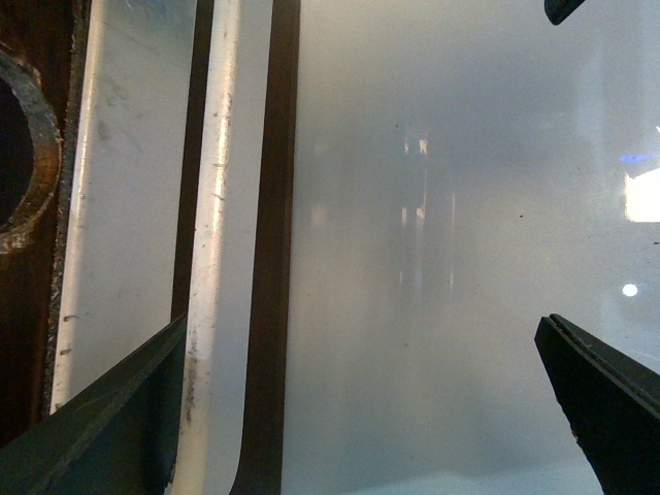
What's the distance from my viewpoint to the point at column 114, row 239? 94 millimetres
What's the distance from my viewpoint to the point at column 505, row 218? 228 millimetres
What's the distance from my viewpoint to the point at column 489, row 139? 238 millimetres
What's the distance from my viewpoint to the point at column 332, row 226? 276 millimetres
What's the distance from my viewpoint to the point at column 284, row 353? 262 millimetres
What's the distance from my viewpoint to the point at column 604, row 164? 210 millimetres
